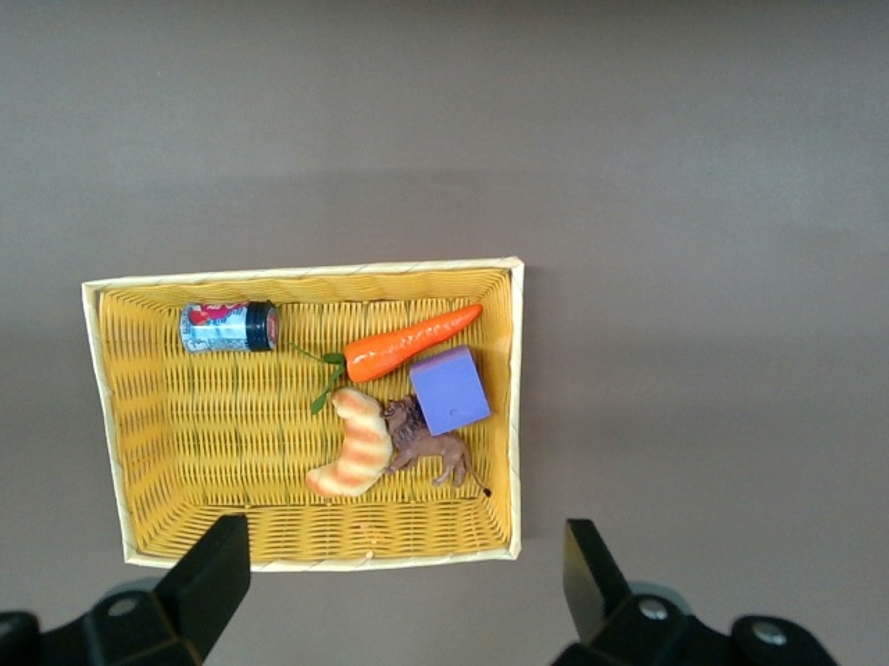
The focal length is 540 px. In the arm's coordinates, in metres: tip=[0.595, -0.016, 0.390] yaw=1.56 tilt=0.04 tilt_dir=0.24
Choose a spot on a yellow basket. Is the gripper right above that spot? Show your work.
Yellow basket: pixel (510, 416)
Going straight down, the gripper lands at: (429, 339)
Offset right in the image ≈ 0.074 m
Offset up in the image ≈ -0.067 m
Image right, in the arm's axes = (cos(yaw), sin(yaw)) = (cos(1.56), sin(1.56)) = (0.011, 1.000)
Image up, in the arm's axes = (-sin(yaw), cos(yaw)) = (-1.000, 0.011)
Move = offset right × image right + offset up × image up = 0.074 × (0.011, 1.000) + (-0.067) × (-1.000, 0.011) = (0.068, 0.073) m
Goal = tip + move = (0.595, -0.016) + (0.068, 0.073) = (0.663, 0.057) m
Length of the move = √(0.068² + 0.073²) = 0.100 m
Lined up (within 0.02 m)? 0.100 ≥ 0.02, so no
